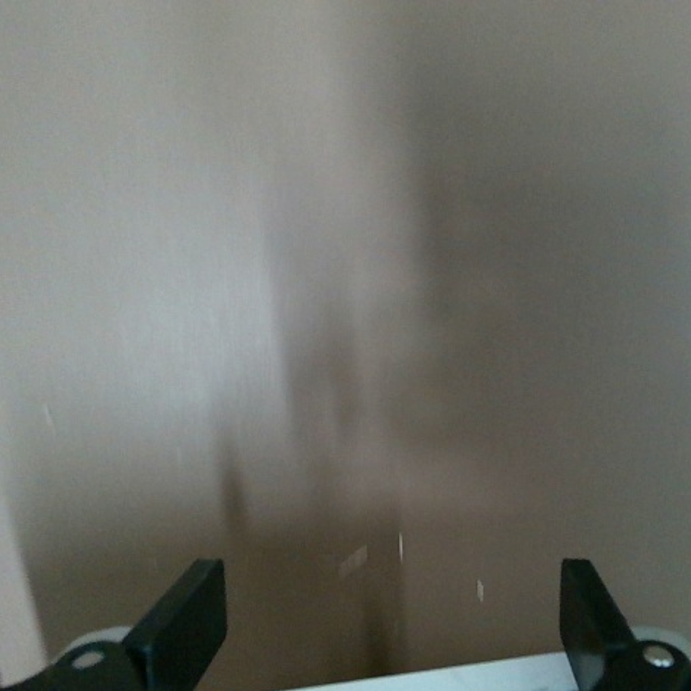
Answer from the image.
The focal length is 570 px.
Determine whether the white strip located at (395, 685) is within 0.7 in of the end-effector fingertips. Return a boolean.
false

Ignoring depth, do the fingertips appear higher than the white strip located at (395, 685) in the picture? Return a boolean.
true

